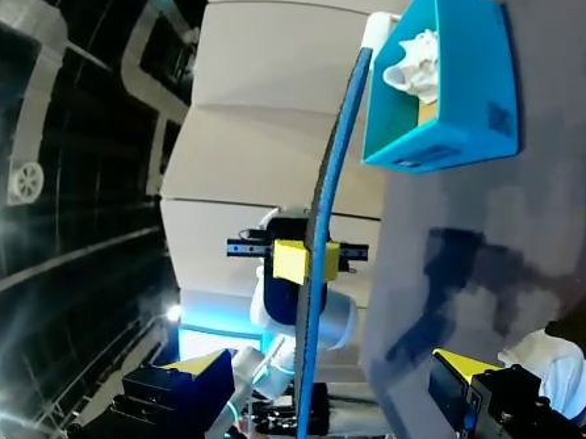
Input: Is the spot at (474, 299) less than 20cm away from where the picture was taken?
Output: No
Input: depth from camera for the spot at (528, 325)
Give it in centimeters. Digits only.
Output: 22.4
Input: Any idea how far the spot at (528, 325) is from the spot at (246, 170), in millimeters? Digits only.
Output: 1616
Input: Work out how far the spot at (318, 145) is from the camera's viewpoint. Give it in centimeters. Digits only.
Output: 174.8
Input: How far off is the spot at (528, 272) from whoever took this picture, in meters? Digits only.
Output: 0.245
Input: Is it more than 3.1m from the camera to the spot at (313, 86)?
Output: No
